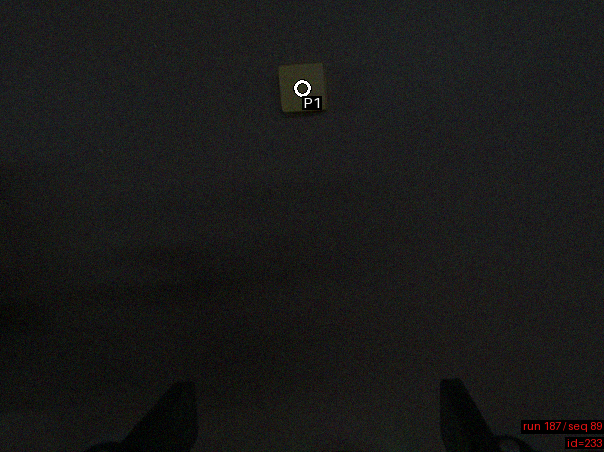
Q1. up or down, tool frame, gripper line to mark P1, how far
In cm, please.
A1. 19.1 cm up

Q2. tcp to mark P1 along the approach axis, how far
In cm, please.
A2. 33.1 cm

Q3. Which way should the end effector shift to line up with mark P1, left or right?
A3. left

